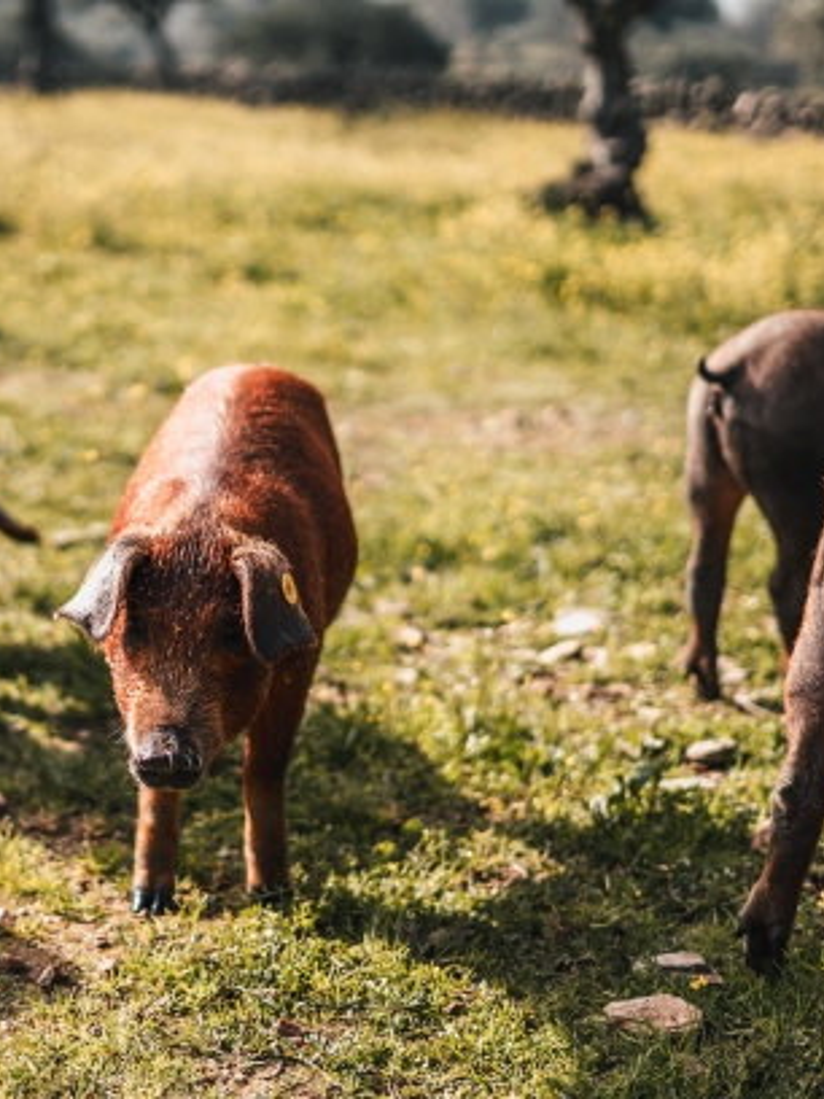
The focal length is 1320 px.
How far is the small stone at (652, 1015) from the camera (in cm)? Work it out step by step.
Endpoints: (603, 1013), (702, 1013)
Real size ≈ 29.1 cm
Size in pixels = 702 - 603 = 99 px
Distance from the camera = focal length * real size / size in pixels = 1320 * 29.1 / 99 = 388.0 cm
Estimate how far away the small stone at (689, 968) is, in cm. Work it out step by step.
Endpoints: (661, 953), (720, 985)
Real size ≈ 21.1 cm
Size in pixels = sqrt((720 - 661)^2 + (985 - 953)^2) = 67 px
Distance from the camera = focal length * real size / size in pixels = 1320 * 21.1 / 67 = 415.7 cm
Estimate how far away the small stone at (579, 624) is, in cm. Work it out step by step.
Endpoints: (550, 623), (607, 621)
Real size ≈ 29.4 cm
Size in pixels = sqrt((607 - 550)^2 + (623 - 621)^2) = 57 px
Distance from the camera = focal length * real size / size in pixels = 1320 * 29.4 / 57 = 680.8 cm
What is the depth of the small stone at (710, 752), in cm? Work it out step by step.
Endpoints: (683, 755), (738, 752)
Real size ≈ 22.6 cm
Size in pixels = sqrt((738 - 683)^2 + (755 - 752)^2) = 55 px
Distance from the camera = focal length * real size / size in pixels = 1320 * 22.6 / 55 = 542.4 cm
